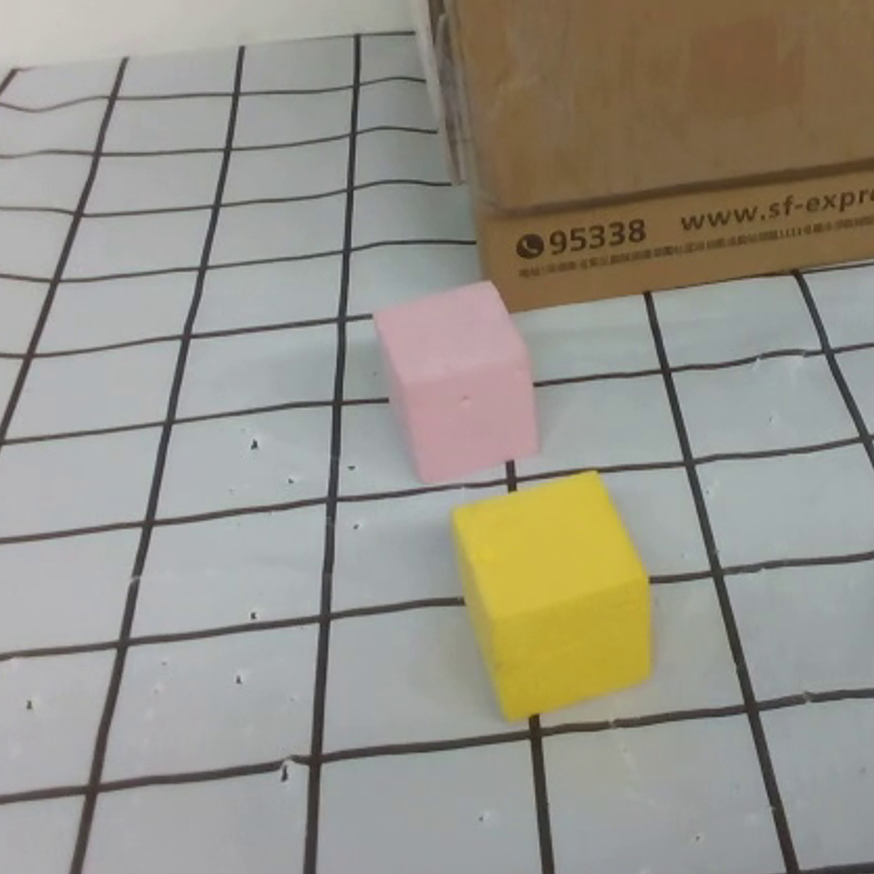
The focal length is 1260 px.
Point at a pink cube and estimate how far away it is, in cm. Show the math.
Pixel: (456, 354)
Edge pixels: (435, 296), (486, 467)
Size in pixels = √((486 − 435)² + (467 − 296)²) = 178 px
Real size ≈ 4.8 cm
Distance from the camera = focal length × real size ÷ size in pixels = 1260 × 4.8 ÷ 178 = 34.0 cm
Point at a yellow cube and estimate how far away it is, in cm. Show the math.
Pixel: (548, 563)
Edge pixels: (526, 489), (589, 697)
Size in pixels = √((589 − 526)² + (697 − 489)²) = 217 px
Real size ≈ 4.9 cm
Distance from the camera = focal length × real size ÷ size in pixels = 1260 × 4.9 ÷ 217 = 28.5 cm
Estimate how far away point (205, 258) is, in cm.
43.2
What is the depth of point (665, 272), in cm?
39.4
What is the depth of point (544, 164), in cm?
35.7
